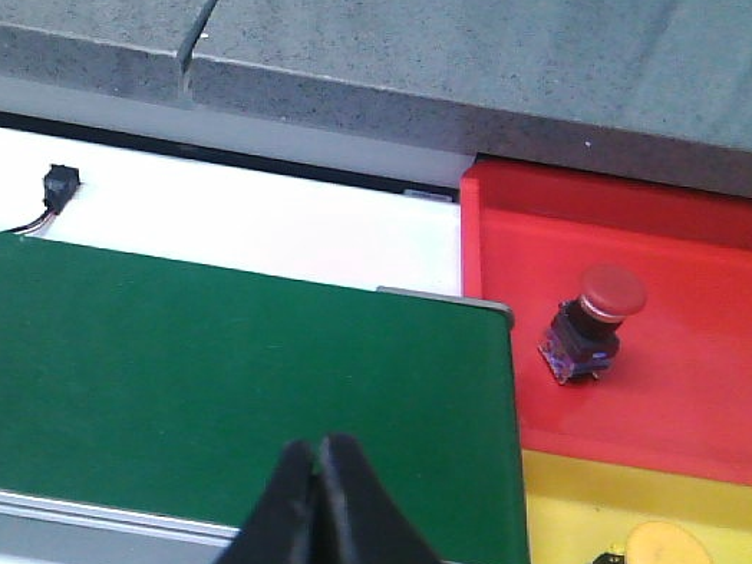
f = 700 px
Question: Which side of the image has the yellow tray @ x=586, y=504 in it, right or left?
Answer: right

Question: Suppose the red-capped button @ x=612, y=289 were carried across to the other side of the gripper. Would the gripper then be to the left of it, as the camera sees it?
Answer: no

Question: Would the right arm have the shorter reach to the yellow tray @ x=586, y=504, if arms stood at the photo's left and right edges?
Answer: yes

